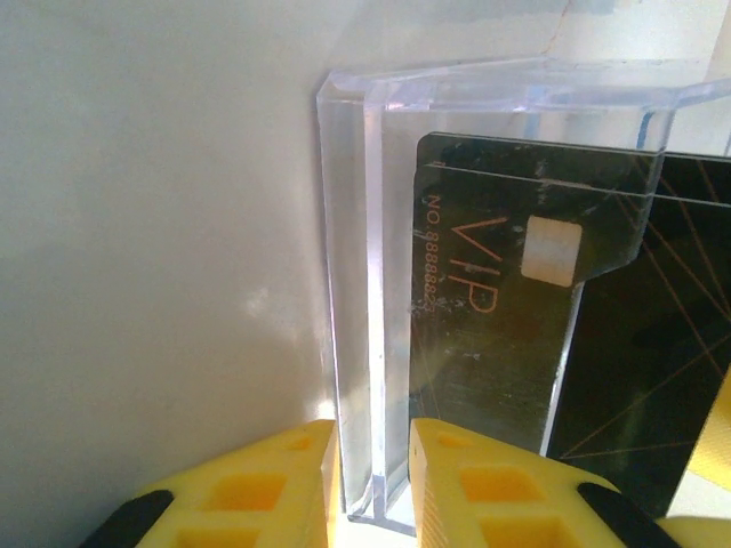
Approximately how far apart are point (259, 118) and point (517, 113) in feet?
0.146

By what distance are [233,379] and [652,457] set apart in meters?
0.080

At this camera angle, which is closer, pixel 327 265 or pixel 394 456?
pixel 327 265

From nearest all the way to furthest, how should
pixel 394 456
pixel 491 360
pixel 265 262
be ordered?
pixel 265 262 < pixel 491 360 < pixel 394 456

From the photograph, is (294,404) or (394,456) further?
(394,456)

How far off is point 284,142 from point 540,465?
0.207 feet

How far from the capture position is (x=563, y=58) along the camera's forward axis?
0.149 m

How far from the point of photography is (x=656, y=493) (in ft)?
0.283

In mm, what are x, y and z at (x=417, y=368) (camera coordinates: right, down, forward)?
(11, 21, 100)

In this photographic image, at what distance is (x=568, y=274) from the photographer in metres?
0.081

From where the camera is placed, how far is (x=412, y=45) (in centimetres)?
8.6

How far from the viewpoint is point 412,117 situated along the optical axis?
79mm

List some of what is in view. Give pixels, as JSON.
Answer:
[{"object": "clear box", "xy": [352, 228]}]

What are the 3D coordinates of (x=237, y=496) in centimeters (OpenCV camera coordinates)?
(-2.0, 3.4, 6.9)

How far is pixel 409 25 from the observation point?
0.084 meters

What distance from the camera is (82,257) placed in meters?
0.051

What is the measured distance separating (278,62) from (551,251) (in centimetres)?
5.5

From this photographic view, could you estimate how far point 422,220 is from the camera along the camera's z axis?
8.6 centimetres
